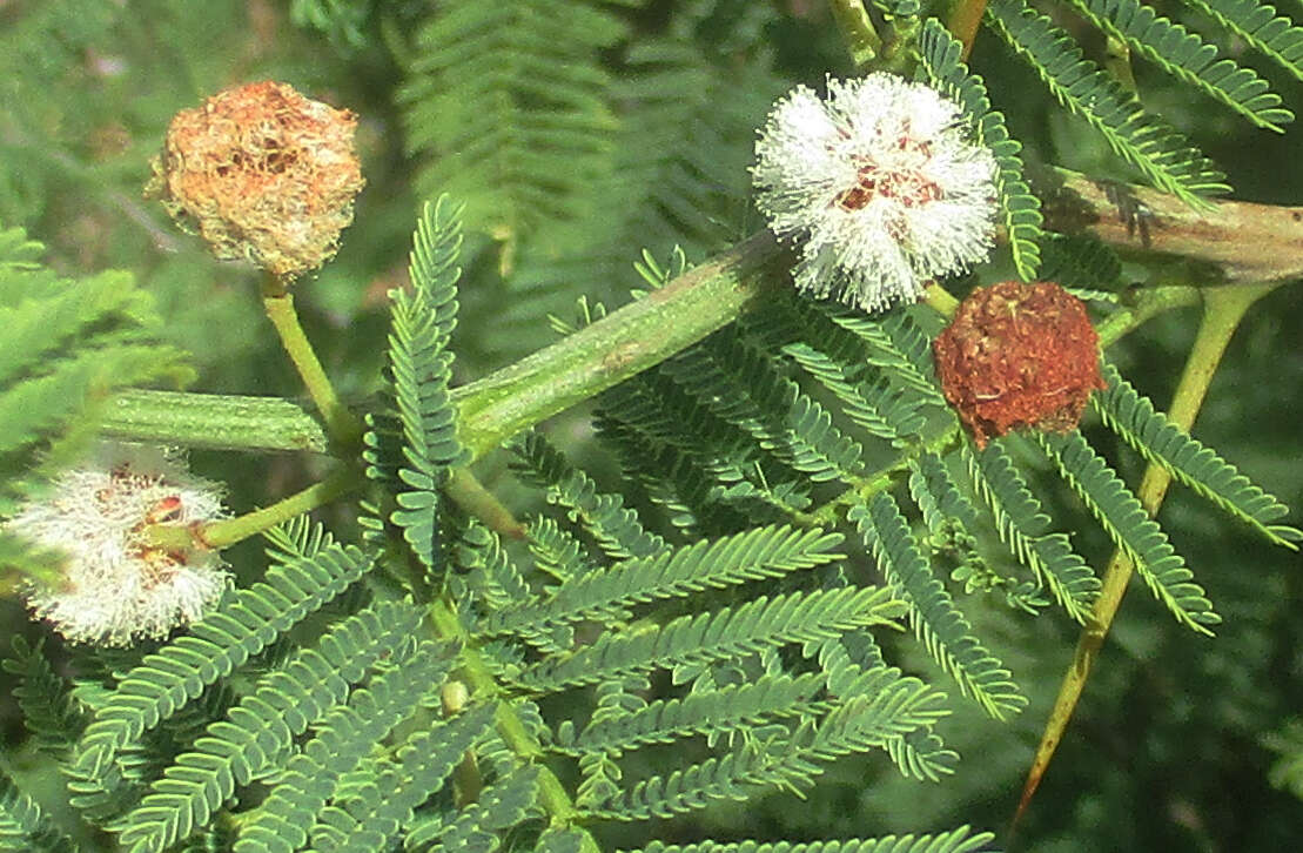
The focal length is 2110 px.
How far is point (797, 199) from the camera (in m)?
0.11
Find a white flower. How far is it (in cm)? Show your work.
Position in the image: (874, 188)
Endpoints: (767, 122), (984, 255)
Apparent span = sqrt((984 - 767)^2 + (255 - 122)^2) = 255 px
True span ≈ 1.3 cm
Depth = focal length * true span / apparent span = 2110 * 1.3 / 255 = 10.8 cm
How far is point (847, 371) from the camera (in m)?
0.12
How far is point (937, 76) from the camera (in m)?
0.11
